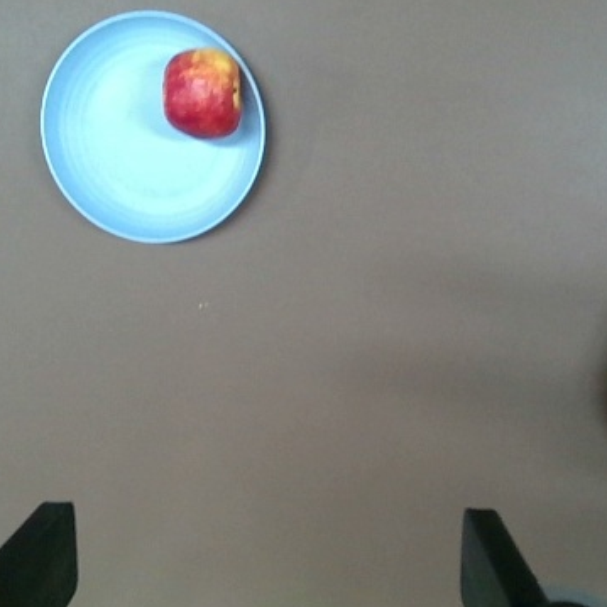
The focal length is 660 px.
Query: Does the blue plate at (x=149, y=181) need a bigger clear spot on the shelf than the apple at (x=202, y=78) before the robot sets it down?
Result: Yes.
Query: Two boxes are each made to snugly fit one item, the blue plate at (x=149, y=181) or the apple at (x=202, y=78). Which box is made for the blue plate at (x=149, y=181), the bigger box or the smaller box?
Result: The bigger box.
